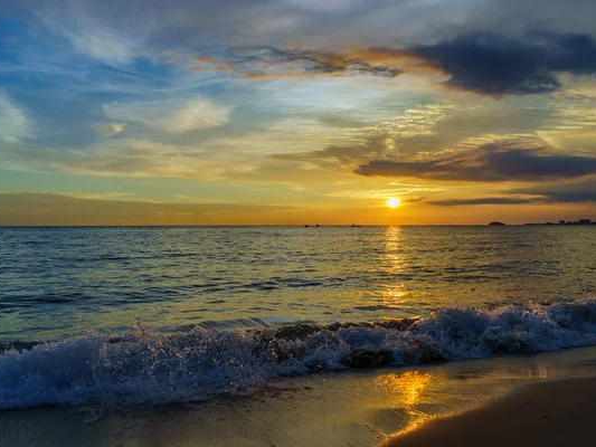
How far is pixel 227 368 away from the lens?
8.60 m

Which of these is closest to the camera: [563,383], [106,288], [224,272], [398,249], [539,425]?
[539,425]

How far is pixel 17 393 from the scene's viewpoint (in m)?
7.20

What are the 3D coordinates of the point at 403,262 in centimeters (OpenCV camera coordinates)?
(835, 309, 3770)

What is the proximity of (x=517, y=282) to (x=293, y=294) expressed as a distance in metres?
12.4

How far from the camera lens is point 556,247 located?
55.0 meters

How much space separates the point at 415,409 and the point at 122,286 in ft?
59.0

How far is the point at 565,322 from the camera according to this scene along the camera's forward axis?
13182mm

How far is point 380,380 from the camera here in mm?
8316

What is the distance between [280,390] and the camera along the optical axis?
306 inches

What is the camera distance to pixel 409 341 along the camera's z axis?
10381 millimetres

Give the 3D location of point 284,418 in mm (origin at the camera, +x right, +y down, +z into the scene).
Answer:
(-185, 2658, 6387)

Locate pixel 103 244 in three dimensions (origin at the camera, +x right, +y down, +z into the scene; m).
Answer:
(-26.30, 2.82, 62.61)

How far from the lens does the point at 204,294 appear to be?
19382mm

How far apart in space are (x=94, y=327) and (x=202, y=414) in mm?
7701

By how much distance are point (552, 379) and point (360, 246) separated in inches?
2176

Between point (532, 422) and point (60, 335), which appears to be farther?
point (60, 335)

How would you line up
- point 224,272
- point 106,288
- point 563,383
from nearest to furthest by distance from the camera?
point 563,383 → point 106,288 → point 224,272

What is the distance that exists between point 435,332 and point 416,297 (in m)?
8.05

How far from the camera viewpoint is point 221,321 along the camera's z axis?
45.9 ft

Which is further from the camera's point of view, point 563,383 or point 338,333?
point 338,333

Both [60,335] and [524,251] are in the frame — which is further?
[524,251]

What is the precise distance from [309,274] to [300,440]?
21735 mm
